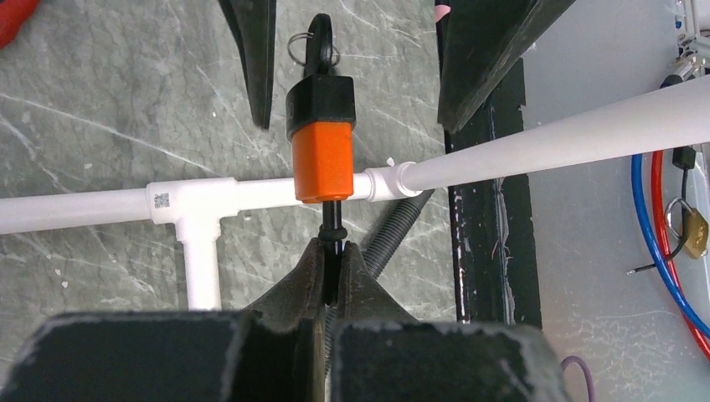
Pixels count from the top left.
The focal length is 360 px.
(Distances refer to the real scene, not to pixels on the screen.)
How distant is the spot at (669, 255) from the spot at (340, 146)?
approx. 64.5 centimeters
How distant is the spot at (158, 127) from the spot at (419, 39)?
approx. 29.9 centimeters
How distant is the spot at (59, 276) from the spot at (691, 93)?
approx. 39.2 centimeters
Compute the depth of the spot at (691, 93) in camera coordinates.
approx. 13.5 centimeters
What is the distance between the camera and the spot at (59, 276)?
approx. 27.4 centimeters
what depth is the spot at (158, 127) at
approx. 31.0 centimeters
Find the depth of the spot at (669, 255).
approx. 54.0 centimeters
